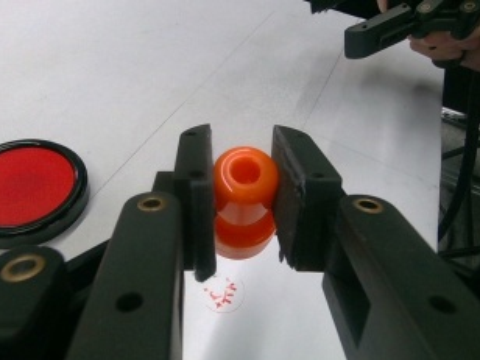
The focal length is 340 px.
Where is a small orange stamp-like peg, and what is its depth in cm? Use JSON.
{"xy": [243, 167], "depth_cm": 10.4}
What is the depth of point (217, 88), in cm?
28.5
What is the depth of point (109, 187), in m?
0.20
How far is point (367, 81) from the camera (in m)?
0.33
